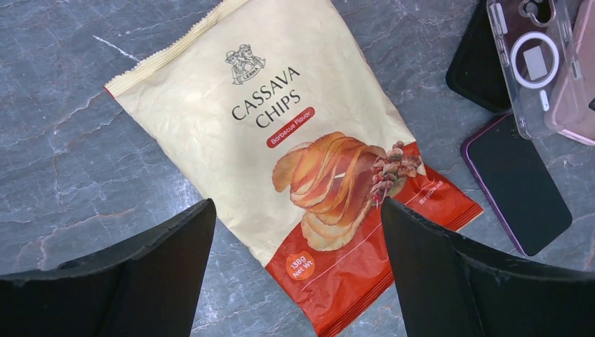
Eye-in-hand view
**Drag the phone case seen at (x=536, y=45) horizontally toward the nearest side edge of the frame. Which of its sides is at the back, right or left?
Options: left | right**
left

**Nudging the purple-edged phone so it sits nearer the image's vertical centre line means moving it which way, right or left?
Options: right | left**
left

